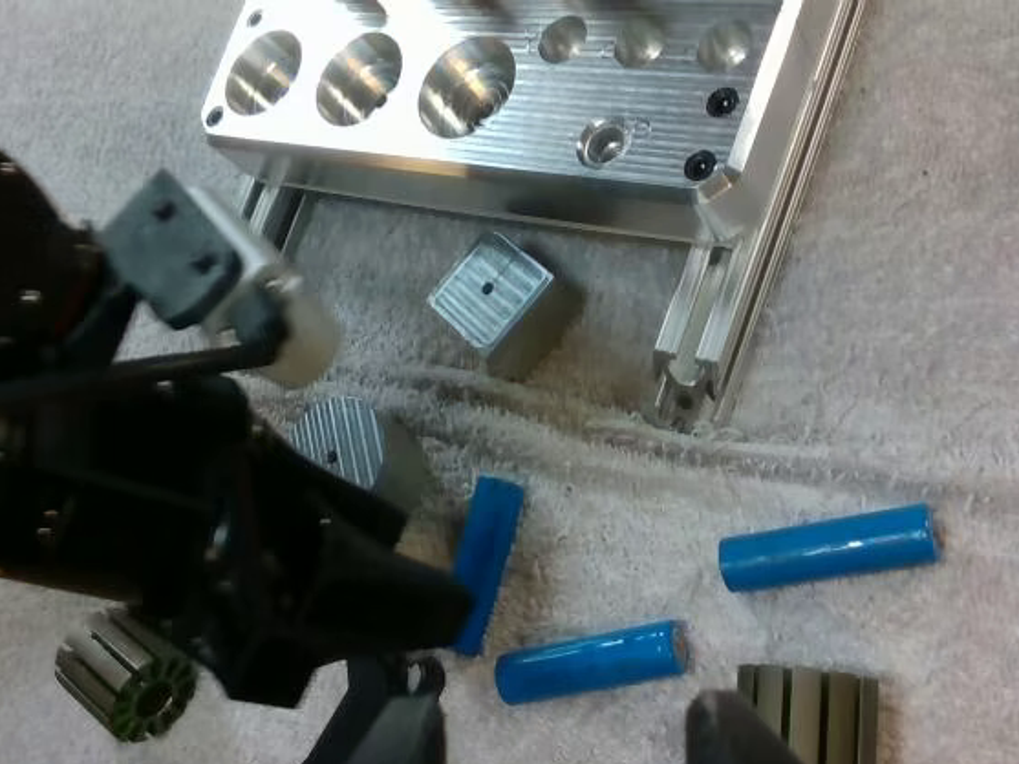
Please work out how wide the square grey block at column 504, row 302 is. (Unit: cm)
4.7 cm
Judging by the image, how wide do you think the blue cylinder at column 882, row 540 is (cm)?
1.7 cm
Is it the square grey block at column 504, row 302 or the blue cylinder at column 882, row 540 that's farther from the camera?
the square grey block
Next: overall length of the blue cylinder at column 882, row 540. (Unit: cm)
6.4 cm
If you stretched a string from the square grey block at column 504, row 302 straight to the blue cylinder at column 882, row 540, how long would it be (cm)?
15.8 cm
